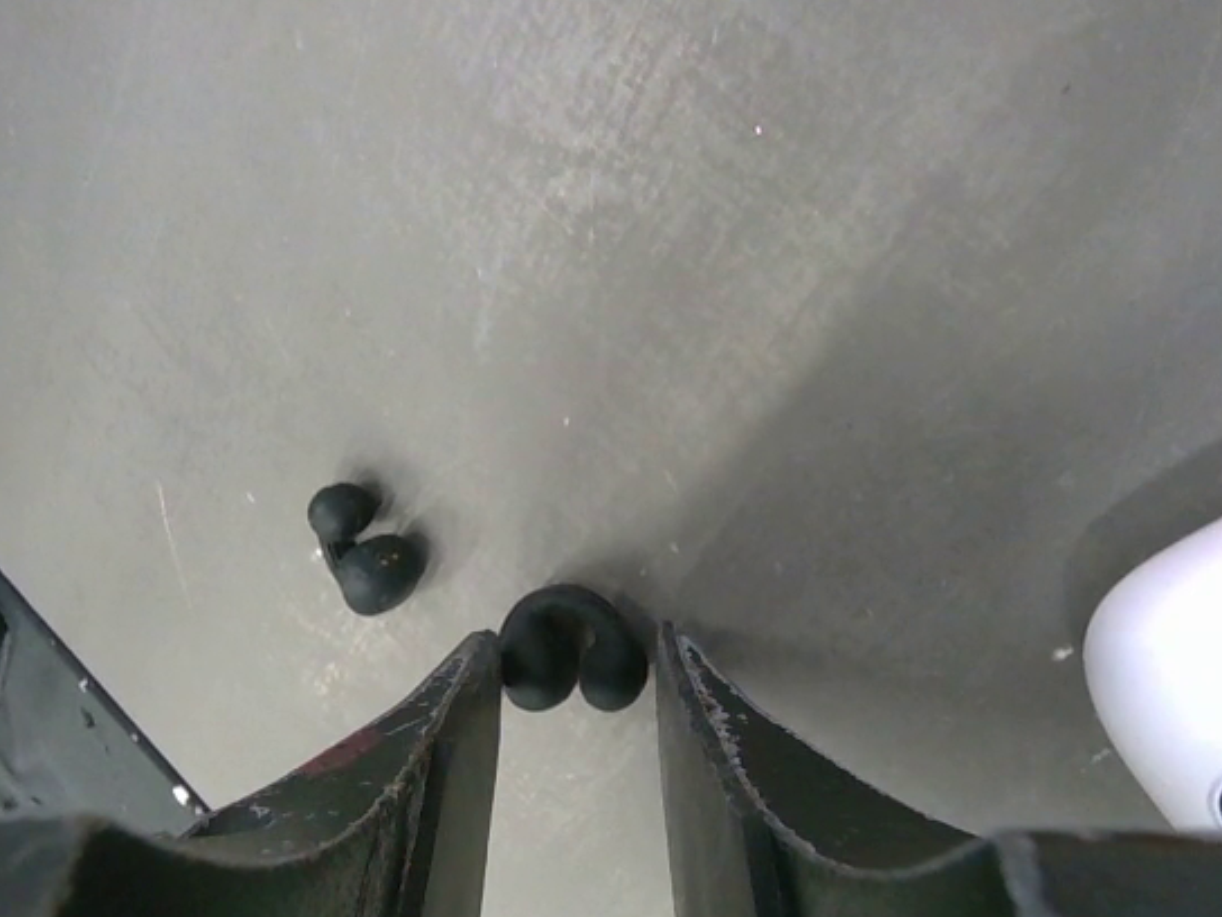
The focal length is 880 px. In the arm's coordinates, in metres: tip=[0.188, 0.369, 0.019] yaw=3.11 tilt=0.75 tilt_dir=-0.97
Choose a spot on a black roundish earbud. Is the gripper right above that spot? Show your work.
Black roundish earbud: pixel (562, 637)
Going straight down, the gripper lands at: (586, 646)
Gap right in the picture: about -0.004 m
Gap up in the picture: about 0.001 m
Picture right, in the arm's axes = (cos(yaw), sin(yaw)) = (cos(3.11), sin(3.11)) = (-1.000, 0.032)
Picture up, in the arm's axes = (-sin(yaw), cos(yaw)) = (-0.032, -1.000)
Move = gap right * picture right + gap up * picture up = -0.004 * (-1.000, 0.032) + 0.001 * (-0.032, -1.000) = (0.004, -0.001) m
Target = tip + move = (0.188, 0.369) + (0.004, -0.001) = (0.192, 0.368) m
Distance to move = sqrt(0.004^2 + (-0.001)^2) = 0.004 m
Lined up (within 0.02 m)? 0.004 < 0.02, so yes
